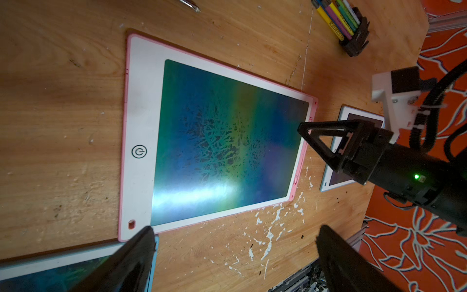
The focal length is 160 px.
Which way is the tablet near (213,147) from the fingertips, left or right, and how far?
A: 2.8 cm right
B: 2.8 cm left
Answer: B
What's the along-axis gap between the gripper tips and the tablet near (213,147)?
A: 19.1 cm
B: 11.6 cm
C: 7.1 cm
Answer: B
